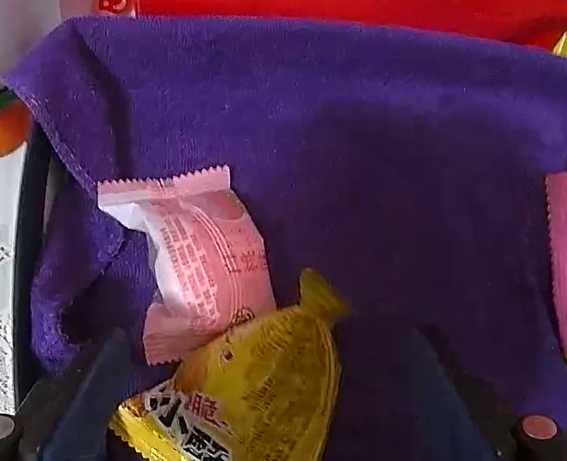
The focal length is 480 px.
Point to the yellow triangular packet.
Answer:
[245,430]

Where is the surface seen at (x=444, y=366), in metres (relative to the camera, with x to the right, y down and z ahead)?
(0.033, 0.028, 0.092)

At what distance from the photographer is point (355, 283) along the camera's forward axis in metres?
0.183

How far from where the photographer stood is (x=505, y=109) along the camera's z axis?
0.233 meters

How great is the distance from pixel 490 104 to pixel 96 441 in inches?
9.23

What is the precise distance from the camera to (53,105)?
152 millimetres

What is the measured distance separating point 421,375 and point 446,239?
0.110 meters

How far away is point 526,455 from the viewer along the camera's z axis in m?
0.068

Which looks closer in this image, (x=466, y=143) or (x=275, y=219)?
(x=275, y=219)

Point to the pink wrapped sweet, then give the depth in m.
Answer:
(198, 266), 0.144 m

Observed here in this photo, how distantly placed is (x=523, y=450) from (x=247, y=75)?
173mm

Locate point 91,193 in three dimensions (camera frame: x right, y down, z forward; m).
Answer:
(-0.067, -0.013, 0.158)

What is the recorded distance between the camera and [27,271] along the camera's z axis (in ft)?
0.427

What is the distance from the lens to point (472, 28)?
203 mm

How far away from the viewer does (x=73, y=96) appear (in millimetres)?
158

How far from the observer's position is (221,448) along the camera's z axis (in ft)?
0.396

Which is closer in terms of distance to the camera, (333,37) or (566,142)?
(333,37)

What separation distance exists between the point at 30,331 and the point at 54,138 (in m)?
0.068

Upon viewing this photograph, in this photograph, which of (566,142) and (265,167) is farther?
(566,142)

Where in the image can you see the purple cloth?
(393, 134)
